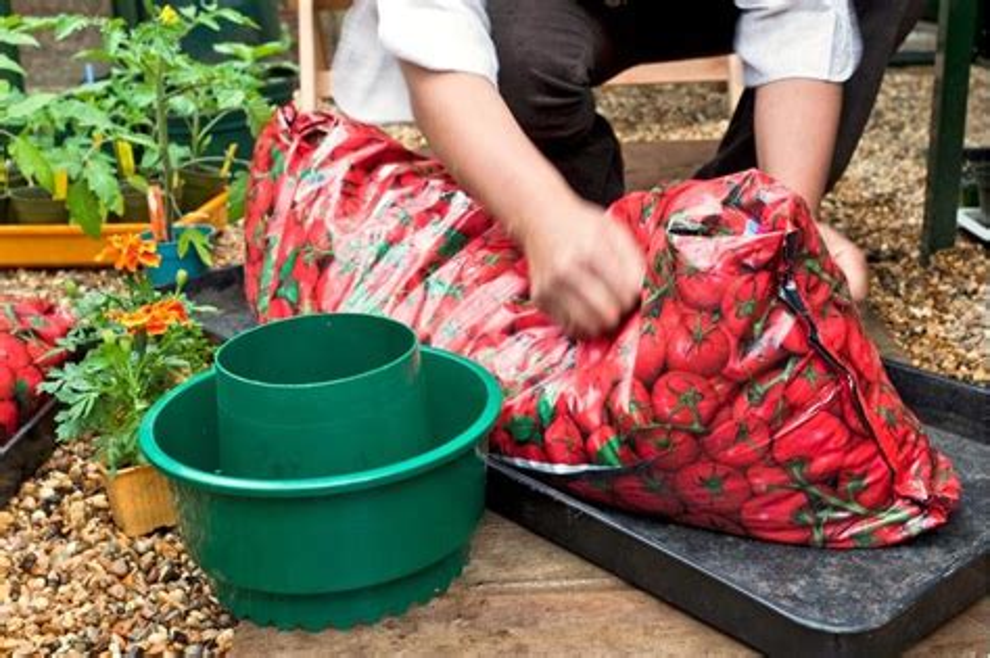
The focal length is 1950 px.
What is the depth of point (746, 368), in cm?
153.8
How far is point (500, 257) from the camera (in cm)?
183.7
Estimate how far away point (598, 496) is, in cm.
164.7
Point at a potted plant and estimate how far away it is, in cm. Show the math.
Location: (128, 377)
Endpoints: (122, 529), (134, 237)
Span in pixels = √((134 - 122)² + (529 - 237)²) = 292 px
Real span ≈ 27.2 cm
Depth = focal length · real span / span in pixels = 1950 · 27.2 / 292 = 181.6 cm
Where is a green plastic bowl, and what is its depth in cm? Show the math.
Location: (333, 517)
Endpoints: (182, 525), (483, 496)
Span in pixels = √((483 - 182)² + (525 - 496)²) = 302 px
Real span ≈ 23.9 cm
Depth = focal length · real span / span in pixels = 1950 · 23.9 / 302 = 154.3 cm
